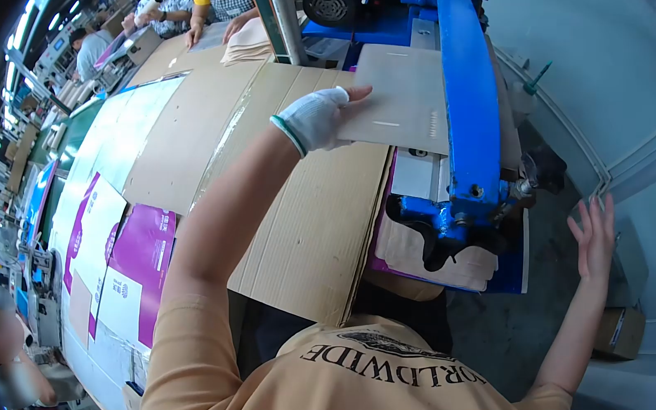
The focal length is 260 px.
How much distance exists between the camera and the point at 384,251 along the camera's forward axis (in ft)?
1.392

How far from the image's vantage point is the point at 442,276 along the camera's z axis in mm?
394

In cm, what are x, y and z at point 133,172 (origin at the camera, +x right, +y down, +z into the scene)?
(-58.8, -11.0, 59.9)

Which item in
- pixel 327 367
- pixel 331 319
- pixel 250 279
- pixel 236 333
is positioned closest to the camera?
pixel 327 367

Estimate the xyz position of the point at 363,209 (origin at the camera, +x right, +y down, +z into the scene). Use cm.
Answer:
(6.3, 0.7, 44.5)

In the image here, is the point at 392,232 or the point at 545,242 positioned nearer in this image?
the point at 392,232

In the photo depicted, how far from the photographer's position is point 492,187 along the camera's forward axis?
0.552ft

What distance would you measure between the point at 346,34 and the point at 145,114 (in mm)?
718

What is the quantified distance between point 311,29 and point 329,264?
604 millimetres

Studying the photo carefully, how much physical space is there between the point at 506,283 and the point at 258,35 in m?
0.941

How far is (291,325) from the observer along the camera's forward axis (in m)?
0.466

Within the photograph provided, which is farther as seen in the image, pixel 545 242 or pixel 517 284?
pixel 545 242

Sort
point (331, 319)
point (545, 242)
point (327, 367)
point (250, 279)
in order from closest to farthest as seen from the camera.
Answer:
point (327, 367) < point (331, 319) < point (250, 279) < point (545, 242)

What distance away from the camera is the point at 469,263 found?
389 mm

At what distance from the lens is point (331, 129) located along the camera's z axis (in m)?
0.294

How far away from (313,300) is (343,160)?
0.861 feet

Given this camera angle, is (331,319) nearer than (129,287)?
Yes

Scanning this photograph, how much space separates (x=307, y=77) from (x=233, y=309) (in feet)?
2.150

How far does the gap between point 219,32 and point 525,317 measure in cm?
217.2

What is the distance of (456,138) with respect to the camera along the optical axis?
19.0cm

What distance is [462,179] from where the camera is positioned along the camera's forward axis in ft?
0.579

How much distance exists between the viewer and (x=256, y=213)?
27.5 centimetres

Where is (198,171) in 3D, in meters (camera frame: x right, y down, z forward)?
(-0.310, -0.085, 0.550)
